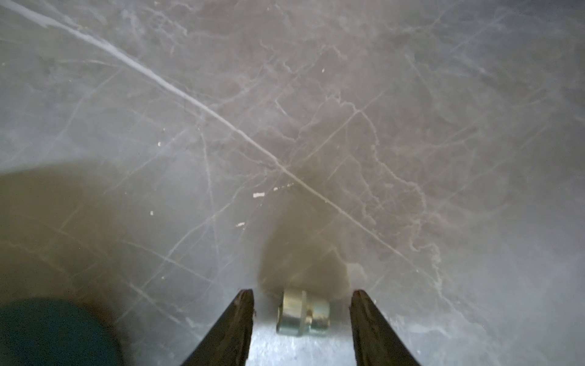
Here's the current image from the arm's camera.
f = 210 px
the socket at pixel (302, 313) lateral offset from the fingertips: right: 0.3 cm
Image-frame vertical shift to point the fingers at the socket at pixel (302, 313): down
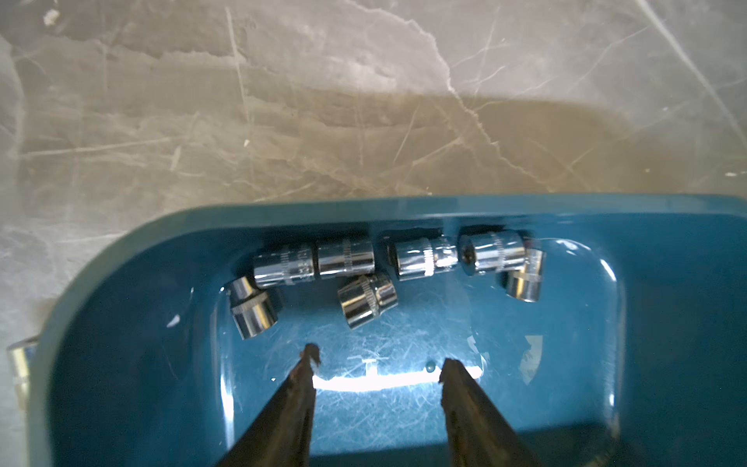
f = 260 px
the storage box at pixel (667, 283) lateral offset from the fingertips: right: 14.4 cm
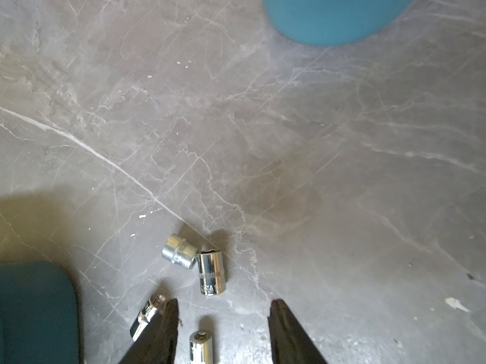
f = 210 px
the socket lateral offset from the fingertips: left: 1.1 cm
